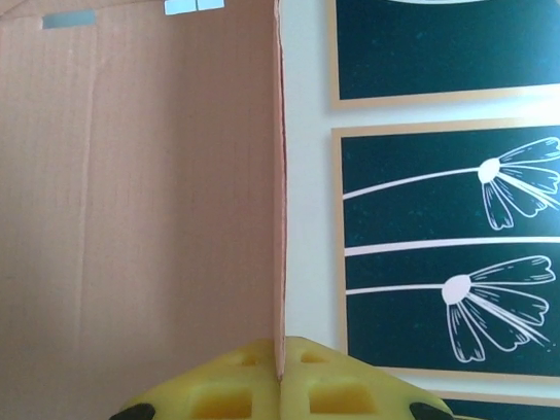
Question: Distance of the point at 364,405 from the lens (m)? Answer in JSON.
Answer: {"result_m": 0.07}

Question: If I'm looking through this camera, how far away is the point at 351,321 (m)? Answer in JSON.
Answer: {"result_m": 0.54}

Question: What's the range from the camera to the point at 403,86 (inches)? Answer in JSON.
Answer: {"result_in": 18}

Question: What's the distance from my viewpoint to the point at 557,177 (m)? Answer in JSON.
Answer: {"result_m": 0.46}

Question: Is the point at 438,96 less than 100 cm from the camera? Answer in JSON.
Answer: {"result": true}

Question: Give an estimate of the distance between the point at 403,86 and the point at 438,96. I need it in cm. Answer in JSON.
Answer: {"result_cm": 4}

